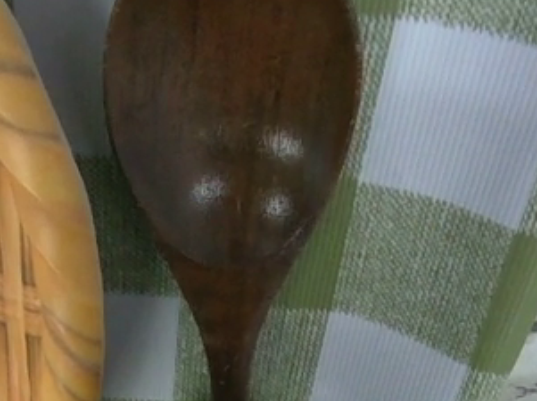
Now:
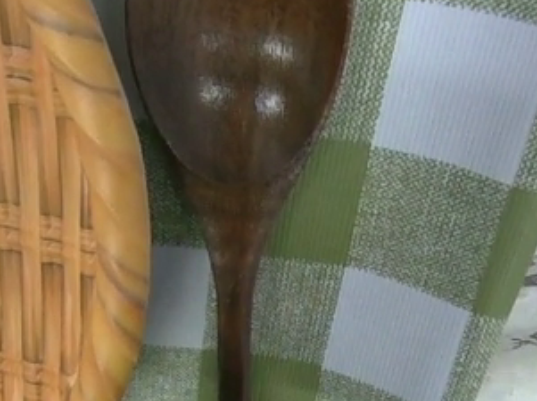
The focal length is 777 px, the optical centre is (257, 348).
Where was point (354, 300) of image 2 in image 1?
[340, 346]
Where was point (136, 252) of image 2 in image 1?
[85, 313]
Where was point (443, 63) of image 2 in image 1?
[440, 92]
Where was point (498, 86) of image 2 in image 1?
[503, 119]
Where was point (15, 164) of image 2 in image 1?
out of view
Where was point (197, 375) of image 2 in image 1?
out of view
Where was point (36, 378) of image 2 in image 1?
out of view
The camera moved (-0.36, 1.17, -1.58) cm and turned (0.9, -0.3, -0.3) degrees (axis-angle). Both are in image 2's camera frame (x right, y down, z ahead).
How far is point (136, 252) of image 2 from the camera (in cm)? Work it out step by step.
Match in image 1: (85, 313)
Lens distortion: small
With the camera's turn undone = (85, 313) rotated by (-0.9, 0.3, 0.3) degrees = (90, 324)
Parallax in y = 324 − 252 = 72 px
Pixels from centre = 324 − 348 = -24 px
Depth = (focal length × move down − pixels from centre × move ahead) ÷ parallax = (777 × 1.17 − (-24) × (-1.58)) ÷ 72 = (909.09 − 37.92) ÷ 72 = 871.17 ÷ 72 = 12.1 cm
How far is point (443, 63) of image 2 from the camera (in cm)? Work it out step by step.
Match in image 1: (440, 92)
Lens distortion: small
With the camera's turn undone = (440, 92) rotated by (-0.9, 0.3, 0.3) degrees = (445, 106)
Parallax in y = 106 − 63 = 43 px
Pixels from centre = 106 − 348 = -242 px
Depth = (focal length × move down − pixels from centre × move ahead) ÷ parallax = (777 × 1.17 − (-242) × (-1.58)) ÷ 43 = (909.09 − 382.36) ÷ 43 = 526.73 ÷ 43 = 12.2 cm
